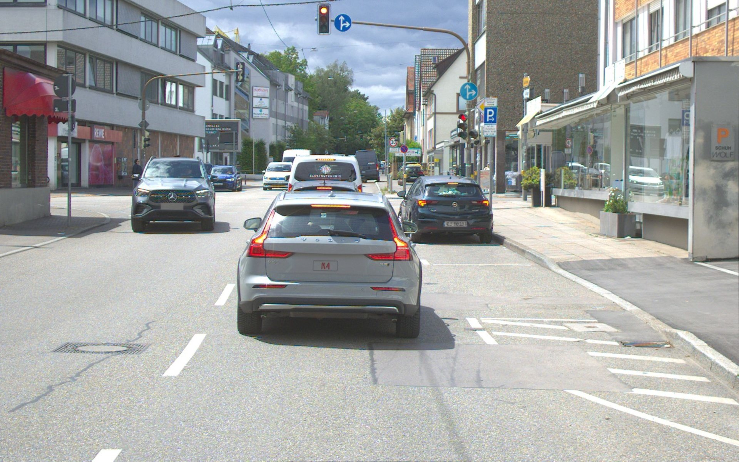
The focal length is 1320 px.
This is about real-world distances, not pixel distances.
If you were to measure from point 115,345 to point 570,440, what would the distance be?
5.73 metres

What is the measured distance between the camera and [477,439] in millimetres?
8172

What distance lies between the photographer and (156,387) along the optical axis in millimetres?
9884

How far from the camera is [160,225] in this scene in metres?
33.1

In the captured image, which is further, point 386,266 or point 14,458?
point 386,266

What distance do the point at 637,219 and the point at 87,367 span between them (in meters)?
18.9

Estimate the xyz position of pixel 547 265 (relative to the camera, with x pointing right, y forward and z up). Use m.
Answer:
(3.22, 23.50, -0.69)

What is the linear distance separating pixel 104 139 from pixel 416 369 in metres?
61.4

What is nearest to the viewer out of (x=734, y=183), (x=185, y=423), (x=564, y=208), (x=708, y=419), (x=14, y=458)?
(x=14, y=458)

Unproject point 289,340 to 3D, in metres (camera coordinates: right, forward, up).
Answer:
(-0.77, 13.19, -1.13)

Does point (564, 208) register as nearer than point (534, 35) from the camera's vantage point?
Yes

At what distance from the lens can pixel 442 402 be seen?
9565 millimetres

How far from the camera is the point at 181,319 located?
48.4ft

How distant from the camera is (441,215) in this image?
28216 mm

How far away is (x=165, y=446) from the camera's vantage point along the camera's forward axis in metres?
7.76

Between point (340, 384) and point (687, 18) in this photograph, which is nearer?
point (340, 384)

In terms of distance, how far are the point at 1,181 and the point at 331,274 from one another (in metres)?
20.5

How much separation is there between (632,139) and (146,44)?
4818 centimetres

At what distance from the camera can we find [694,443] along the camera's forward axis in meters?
8.27

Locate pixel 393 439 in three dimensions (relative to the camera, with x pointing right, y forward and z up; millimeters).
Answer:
(165, 8091, -1299)

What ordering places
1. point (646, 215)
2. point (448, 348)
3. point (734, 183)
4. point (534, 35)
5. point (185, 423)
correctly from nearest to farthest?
point (185, 423) → point (448, 348) → point (734, 183) → point (646, 215) → point (534, 35)

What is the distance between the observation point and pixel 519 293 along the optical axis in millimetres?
18594

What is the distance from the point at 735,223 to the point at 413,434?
15.1m
